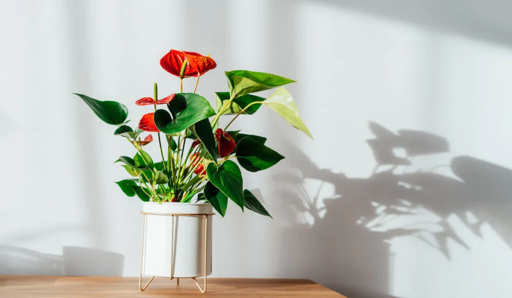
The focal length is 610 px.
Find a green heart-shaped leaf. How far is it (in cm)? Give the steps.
Pixel: (252, 82)
Opposite edges: (228, 83), (294, 81)
Size in pixels = √((294 − 228)² + (83 − 81)²) = 66 px
True size ≈ 11.7 cm
Distance from the camera = focal length × true size ÷ size in pixels = 610 × 11.7 ÷ 66 = 108.1 cm
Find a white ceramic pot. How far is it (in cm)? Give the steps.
Pixel: (180, 241)
Opposite edges: (175, 277), (178, 203)
Size in pixels = √((178 − 175)² + (277 − 203)²) = 74 px
True size ≈ 14.0 cm
Distance from the camera = focal length × true size ÷ size in pixels = 610 × 14.0 ÷ 74 = 115.4 cm
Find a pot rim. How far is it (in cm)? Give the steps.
Pixel: (174, 203)
Opposite edges: (142, 203), (211, 204)
Size in pixels = √((211 − 142)² + (204 − 203)²) = 69 px
True size ≈ 13.0 cm
Distance from the camera = focal length × true size ÷ size in pixels = 610 × 13.0 ÷ 69 = 114.9 cm
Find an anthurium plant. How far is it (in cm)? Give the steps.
Pixel: (198, 137)
Opposite edges: (116, 162), (296, 113)
Size in pixels = √((296 − 116)² + (162 − 113)²) = 187 px
True size ≈ 34.5 cm
Distance from the camera = focal length × true size ÷ size in pixels = 610 × 34.5 ÷ 187 = 112.5 cm
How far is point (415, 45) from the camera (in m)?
1.511
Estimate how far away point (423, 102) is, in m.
1.503
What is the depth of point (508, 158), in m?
1.514
